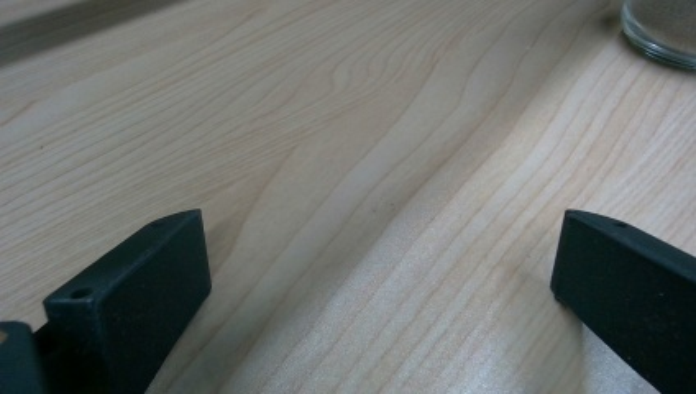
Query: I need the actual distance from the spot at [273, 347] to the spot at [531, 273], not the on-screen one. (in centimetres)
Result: 10.6
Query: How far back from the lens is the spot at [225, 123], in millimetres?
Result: 191
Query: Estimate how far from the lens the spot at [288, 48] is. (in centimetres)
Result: 23.1
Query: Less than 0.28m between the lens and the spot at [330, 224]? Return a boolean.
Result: true
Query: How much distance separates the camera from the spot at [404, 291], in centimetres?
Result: 14.1
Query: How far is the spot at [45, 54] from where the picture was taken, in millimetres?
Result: 224
